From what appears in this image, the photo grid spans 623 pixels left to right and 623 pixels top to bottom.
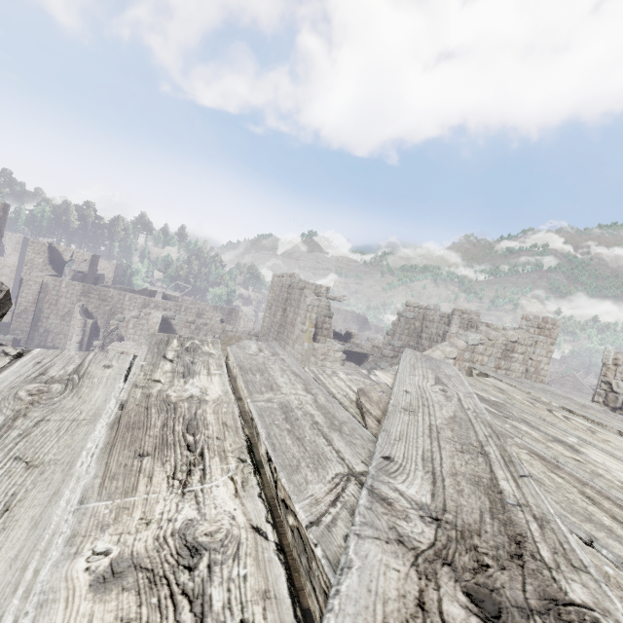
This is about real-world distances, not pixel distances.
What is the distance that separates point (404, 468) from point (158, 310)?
99.8 ft

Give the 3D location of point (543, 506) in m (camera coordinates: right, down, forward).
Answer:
(0.72, 0.61, 0.97)

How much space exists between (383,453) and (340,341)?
32.8 m

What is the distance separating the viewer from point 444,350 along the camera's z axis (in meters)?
14.3

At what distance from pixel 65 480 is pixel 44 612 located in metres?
0.44

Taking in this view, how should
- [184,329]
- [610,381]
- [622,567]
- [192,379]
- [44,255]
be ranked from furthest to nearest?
[44,255]
[184,329]
[610,381]
[192,379]
[622,567]

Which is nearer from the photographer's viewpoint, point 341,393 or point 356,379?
point 341,393

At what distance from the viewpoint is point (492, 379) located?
348 centimetres

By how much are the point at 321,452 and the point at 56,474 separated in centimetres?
92

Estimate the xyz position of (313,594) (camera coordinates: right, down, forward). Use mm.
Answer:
(6, 699, 770)

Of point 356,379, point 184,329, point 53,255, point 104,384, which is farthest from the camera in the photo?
point 53,255

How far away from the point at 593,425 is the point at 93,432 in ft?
11.6

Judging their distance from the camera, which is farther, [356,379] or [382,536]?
[356,379]

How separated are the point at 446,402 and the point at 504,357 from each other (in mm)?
16267

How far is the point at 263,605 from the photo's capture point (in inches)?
28.8

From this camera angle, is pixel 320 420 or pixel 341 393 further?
pixel 341 393

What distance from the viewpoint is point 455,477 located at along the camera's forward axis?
3.42ft

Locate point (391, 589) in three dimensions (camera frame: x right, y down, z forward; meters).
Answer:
(0.15, 0.52, 0.59)

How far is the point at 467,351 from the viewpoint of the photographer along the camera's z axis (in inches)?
575

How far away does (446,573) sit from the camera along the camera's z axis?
0.65 meters

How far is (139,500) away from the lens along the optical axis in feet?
3.18

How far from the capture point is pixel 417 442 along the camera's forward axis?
1257mm

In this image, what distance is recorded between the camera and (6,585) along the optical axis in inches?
27.8
